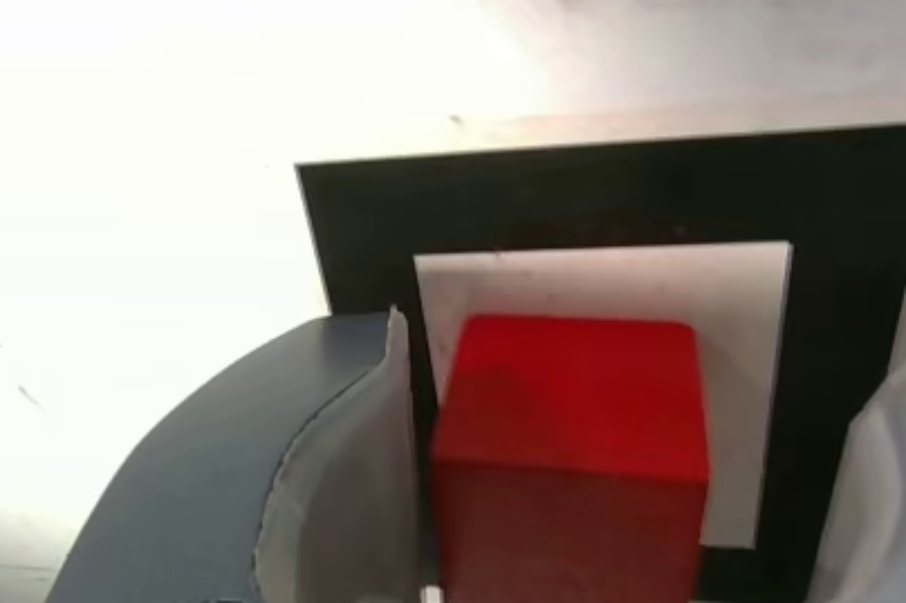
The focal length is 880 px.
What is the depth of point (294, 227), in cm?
15.5
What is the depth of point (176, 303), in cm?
17.2
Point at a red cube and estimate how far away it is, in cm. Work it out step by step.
Position in the image: (570, 440)
Endpoints: (434, 474), (708, 488)
Span in the image = √((708 − 434)² + (488 − 474)²) = 274 px
Physical span ≈ 3.9 cm
Distance from the camera = focal length × physical span ÷ span in the image = 880 × 3.9 ÷ 274 = 12.5 cm
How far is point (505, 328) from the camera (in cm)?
15.4
